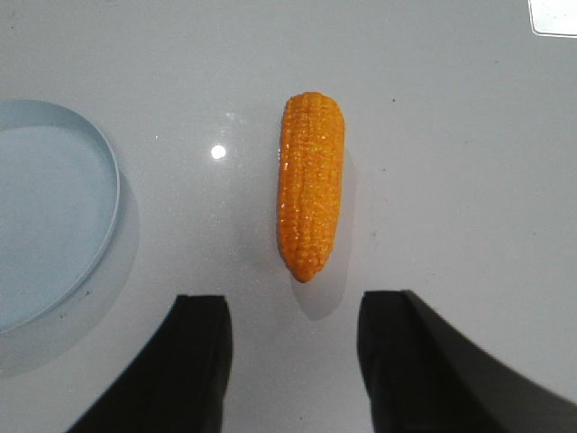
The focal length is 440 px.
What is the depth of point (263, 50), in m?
0.387
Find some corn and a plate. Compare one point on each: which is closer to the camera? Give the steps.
Corn: at (311, 185), depth ≈ 28.3 cm
Plate: at (54, 212), depth ≈ 32.9 cm
Compare the depths: 28.3 < 32.9
Answer: corn
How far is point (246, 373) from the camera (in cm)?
27.9
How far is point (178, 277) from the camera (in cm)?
30.5
